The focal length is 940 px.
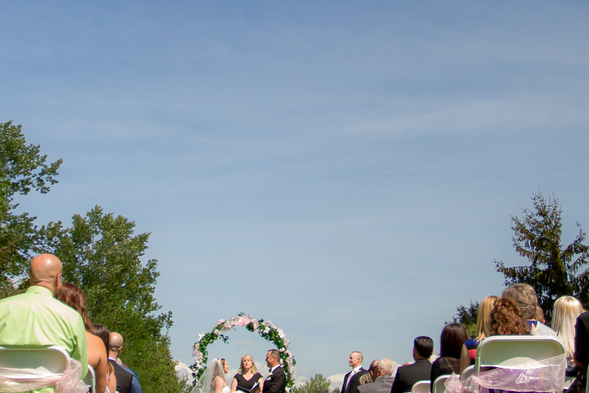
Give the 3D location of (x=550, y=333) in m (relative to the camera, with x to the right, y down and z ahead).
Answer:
(1.77, 0.93, 6.75)

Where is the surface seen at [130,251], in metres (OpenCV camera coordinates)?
(-9.44, 3.14, 53.71)

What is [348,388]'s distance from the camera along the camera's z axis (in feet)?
44.9

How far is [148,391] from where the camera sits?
1920 inches

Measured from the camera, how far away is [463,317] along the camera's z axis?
114ft

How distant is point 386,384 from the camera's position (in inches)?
464

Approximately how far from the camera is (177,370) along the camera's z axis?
16.4 metres

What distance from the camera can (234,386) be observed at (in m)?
14.2

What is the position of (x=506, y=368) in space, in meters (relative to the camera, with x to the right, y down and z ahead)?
(1.32, 1.06, 6.10)

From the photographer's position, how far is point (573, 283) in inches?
1256

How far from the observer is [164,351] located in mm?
54658

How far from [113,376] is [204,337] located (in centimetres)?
866

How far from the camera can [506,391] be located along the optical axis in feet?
20.5
